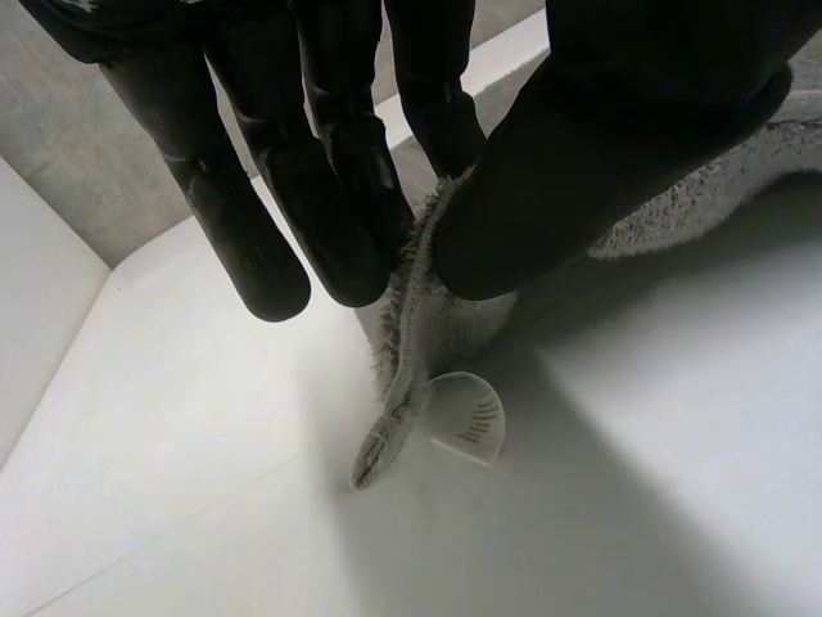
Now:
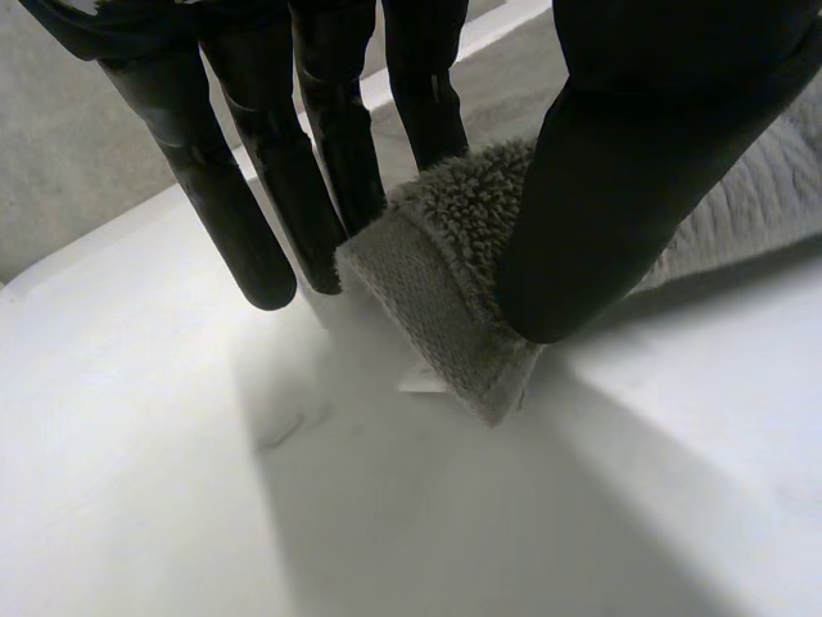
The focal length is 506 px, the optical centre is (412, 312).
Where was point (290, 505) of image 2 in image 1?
[364, 552]
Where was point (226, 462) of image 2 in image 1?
[309, 498]
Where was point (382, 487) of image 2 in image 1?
[441, 550]
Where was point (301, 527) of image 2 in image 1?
[372, 575]
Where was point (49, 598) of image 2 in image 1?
[172, 597]
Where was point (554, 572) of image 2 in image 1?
out of view
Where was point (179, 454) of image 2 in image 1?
[269, 482]
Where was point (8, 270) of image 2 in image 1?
[114, 256]
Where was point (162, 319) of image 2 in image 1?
[250, 335]
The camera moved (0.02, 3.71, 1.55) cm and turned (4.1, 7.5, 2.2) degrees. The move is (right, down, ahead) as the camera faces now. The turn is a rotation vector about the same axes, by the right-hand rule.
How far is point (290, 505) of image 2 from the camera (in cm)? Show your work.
Match in image 1: (364, 552)
Lens distortion: small
Without the rotation = (364, 552) rotated by (-4.1, -7.5, -2.2) degrees = (303, 607)
Parallax in y = 607 - 505 = 102 px
Pixels from centre = 607 - 312 = 295 px
Depth = (focal length * move down - pixels from centre * move ahead) / parallax = (506 * 3.71 - 295 * 1.55) / 102 = (1877.26 - 457.25) / 102 = 1420.01 / 102 = 13.9 cm
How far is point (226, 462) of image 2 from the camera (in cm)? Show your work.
Match in image 1: (309, 498)
Lens distortion: small
Without the rotation = (309, 498) rotated by (-4.1, -7.5, -2.2) degrees = (242, 553)
Parallax in y = 553 - 462 = 91 px
Pixels from centre = 553 - 312 = 241 px
Depth = (focal length * move down - pixels from centre * move ahead) / parallax = (506 * 3.71 - 241 * 1.55) / 91 = (1877.26 - 373.55) / 91 = 1503.71 / 91 = 16.5 cm
